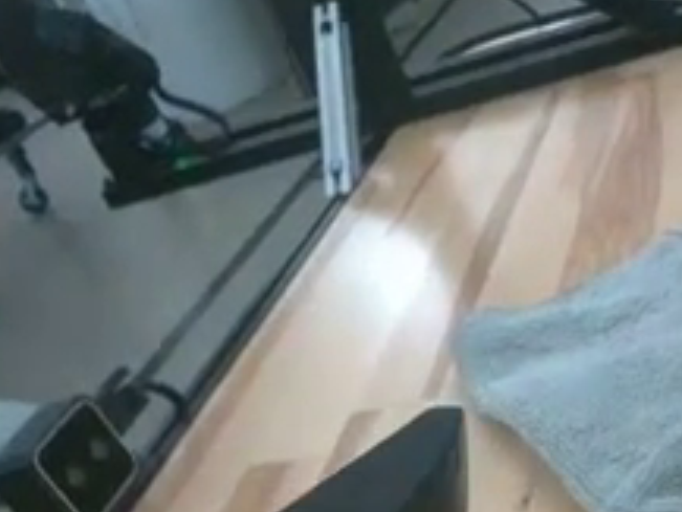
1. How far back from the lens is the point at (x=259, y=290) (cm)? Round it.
65 cm
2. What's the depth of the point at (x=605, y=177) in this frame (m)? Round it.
0.57 m
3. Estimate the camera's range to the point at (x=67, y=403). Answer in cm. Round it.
48 cm
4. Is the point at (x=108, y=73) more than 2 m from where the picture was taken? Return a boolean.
False
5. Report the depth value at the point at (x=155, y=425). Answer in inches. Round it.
21 in
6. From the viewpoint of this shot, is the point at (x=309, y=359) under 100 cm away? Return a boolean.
True
